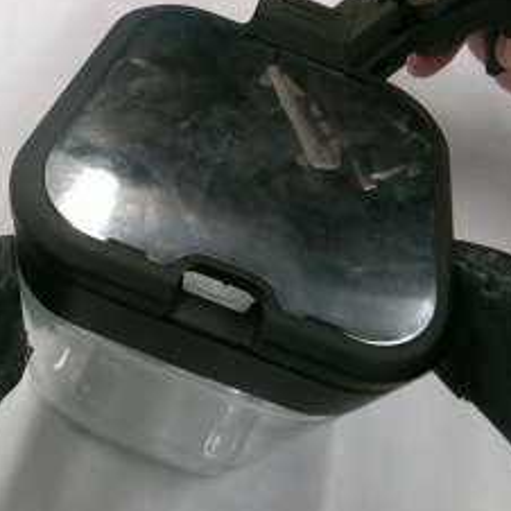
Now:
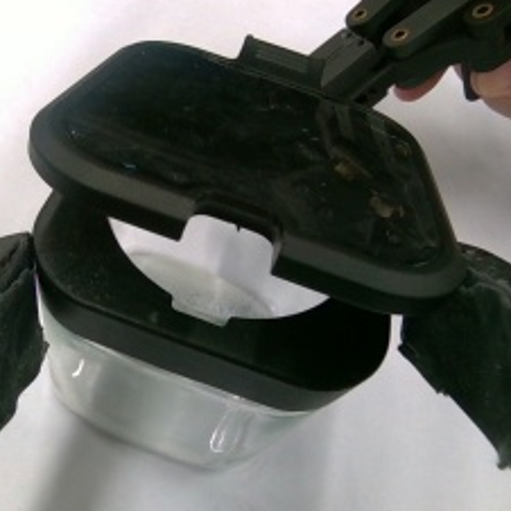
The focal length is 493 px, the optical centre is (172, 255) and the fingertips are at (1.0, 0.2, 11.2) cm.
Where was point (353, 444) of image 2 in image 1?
[361, 449]
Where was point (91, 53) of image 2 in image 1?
[85, 23]
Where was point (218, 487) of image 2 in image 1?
[213, 494]
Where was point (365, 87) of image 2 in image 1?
[387, 50]
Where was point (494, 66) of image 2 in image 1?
out of view
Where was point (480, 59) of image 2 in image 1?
out of view
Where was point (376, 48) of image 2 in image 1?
[399, 8]
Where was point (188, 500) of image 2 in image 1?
[180, 509]
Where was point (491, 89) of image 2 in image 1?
out of view
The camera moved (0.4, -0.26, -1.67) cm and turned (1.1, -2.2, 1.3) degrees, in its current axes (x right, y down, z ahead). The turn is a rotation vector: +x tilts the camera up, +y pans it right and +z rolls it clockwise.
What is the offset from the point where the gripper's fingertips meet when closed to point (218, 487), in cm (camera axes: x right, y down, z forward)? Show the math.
Match in image 1: (213, 494)
Lens distortion: small
Corrected for the turn = (213, 494) rotated by (-1.1, 2.2, -1.3) degrees = (238, 506)
Parallax in x = 238 − 218 = 20 px
Pixels from centre = 238 − 172 = 66 px
Depth = (focal length × move right − pixels from centre × move ahead) ÷ parallax = (493 × 0.4 − 66 × (-1.67)) ÷ 20 = (197.2 − (-110.22)) ÷ 20 = 307.42 ÷ 20 = 15.4 cm
Right of the camera = (x − centre x) × depth ÷ focal length = (218 − 172) × 15.4 ÷ 493 = 1.4 cm
Down from the camera = (y − centre y) × depth ÷ focal length = (487 − 255) × 15.4 ÷ 493 = 7.2 cm
Offset = (right, down, depth) − fingertips = (1.4, 7.2, 15.4) − (1.0, 0.2, 11.2) = (0.4, 7.0, 4.2) cm
Would the fingertips close on that exact spot? no
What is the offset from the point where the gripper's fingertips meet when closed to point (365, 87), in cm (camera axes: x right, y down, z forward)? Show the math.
Match in image 1: (387, 50)
Lens distortion: small
Corrected for the turn = (387, 50) rotated by (-1.1, 2.2, -1.3) degrees = (403, 52)
Parallax in x = 403 − 365 = 38 px
Pixels from centre = 403 − 172 = 231 px
Depth = (focal length × move right − pixels from centre × move ahead) ÷ parallax = (493 × 0.4 − 231 × (-1.67)) ÷ 38 = (197.2 − (-385.77)) ÷ 38 = 582.97 ÷ 38 = 15.3 cm
Right of the camera = (x − centre x) × depth ÷ focal length = (365 − 172) × 15.3 ÷ 493 = 6.0 cm
Down from the camera = (y − centre y) × depth ÷ focal length = (87 − 255) × 15.3 ÷ 493 = -5.2 cm
Offset = (right, down, depth) − fingertips = (6.0, -5.2, 15.3) − (1.0, 0.2, 11.2) = (5.0, -5.4, 4.1) cm
Would the fingertips close on that exact spot? no
